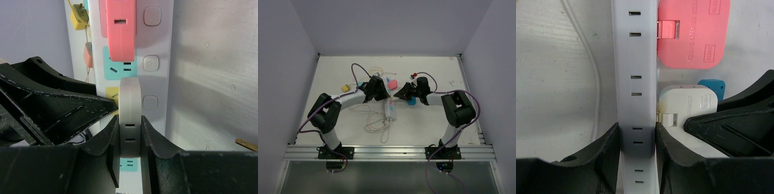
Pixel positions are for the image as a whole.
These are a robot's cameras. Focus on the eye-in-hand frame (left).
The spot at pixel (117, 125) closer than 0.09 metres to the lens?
no
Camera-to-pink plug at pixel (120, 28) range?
0.102 metres
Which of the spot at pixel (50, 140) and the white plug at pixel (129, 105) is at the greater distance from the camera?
the spot at pixel (50, 140)
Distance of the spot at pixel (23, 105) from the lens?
0.156 metres
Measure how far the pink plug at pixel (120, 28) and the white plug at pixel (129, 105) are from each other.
0.053 metres
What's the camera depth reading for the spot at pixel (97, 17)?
0.145 metres
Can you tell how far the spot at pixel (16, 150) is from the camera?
0.035 metres
